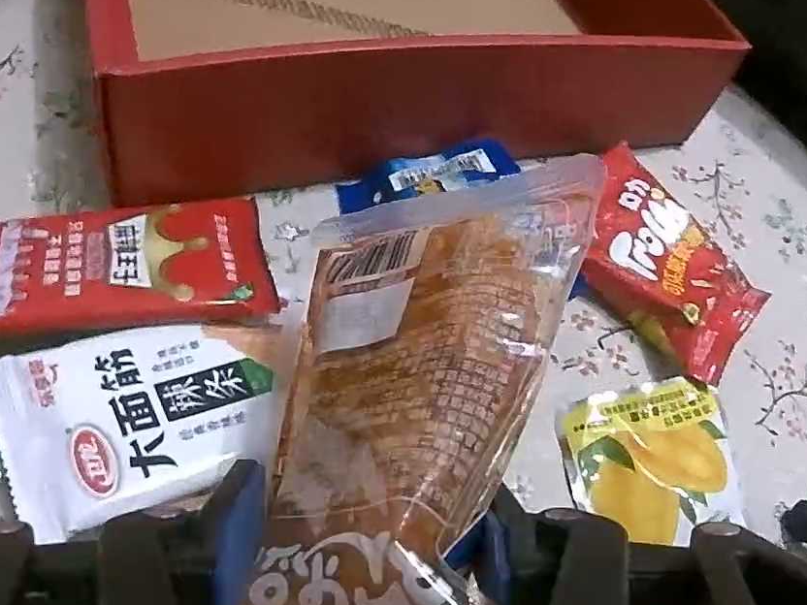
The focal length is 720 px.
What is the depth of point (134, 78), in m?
0.207
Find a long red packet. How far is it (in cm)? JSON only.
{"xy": [73, 278], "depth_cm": 22.2}
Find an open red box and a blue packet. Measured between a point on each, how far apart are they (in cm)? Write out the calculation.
Open red box: pixel (414, 104), depth ≈ 26.2 cm
Blue packet: pixel (434, 172), depth ≈ 28.2 cm
Gap across the image ≈ 2.4 cm
Depth gap = 28.2 - 26.2 = 2.0 cm
Distance = sqrt(gap across the image^2 + depth gap^2) = sqrt(2.4^2 + 2.0^2) = 3.1 cm
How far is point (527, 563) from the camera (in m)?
0.102
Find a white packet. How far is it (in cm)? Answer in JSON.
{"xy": [141, 424], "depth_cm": 20.3}
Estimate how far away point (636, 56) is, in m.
0.275
